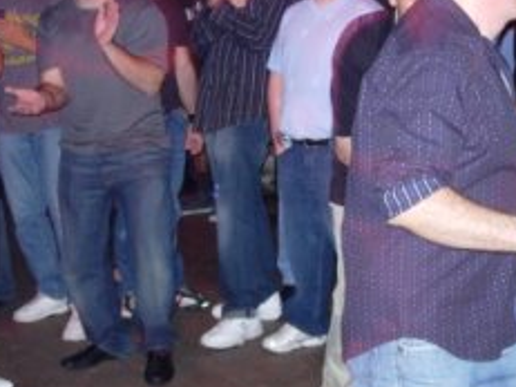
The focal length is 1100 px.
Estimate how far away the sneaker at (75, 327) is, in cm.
478.0
